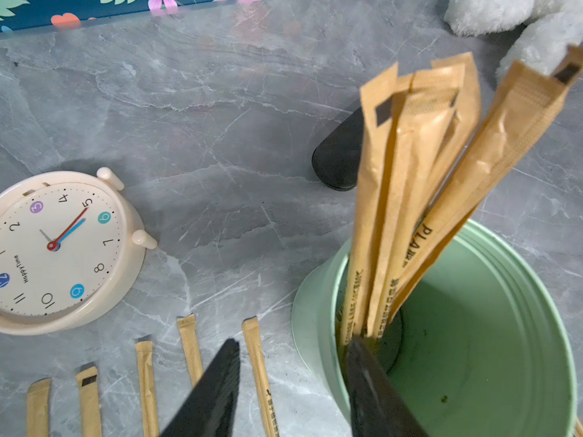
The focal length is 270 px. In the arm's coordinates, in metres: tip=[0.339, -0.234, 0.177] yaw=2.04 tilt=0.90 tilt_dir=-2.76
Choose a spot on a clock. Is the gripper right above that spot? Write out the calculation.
Clock: pixel (53, 246)
Spot straight below the gripper: (279, 336)
Offset right in the image ≈ -0.189 m
Offset up in the image ≈ 0.065 m
Image right, in the arm's axes = (cos(yaw), sin(yaw)) = (cos(2.04), sin(2.04)) = (-0.452, 0.892)
Image up, in the arm's axes = (-sin(yaw), cos(yaw)) = (-0.892, -0.452)
Move = offset right × image right + offset up × image up = -0.189 × (-0.452, 0.892) + 0.065 × (-0.892, -0.452) = (0.027, -0.198) m
New position = tip + move = (0.339, -0.234) + (0.027, -0.198) = (0.366, -0.432) m
Length of the move = √(0.027² + (-0.198)²) = 0.200 m
Lined up (within 0.02 m)? 0.200 ≥ 0.02, so no
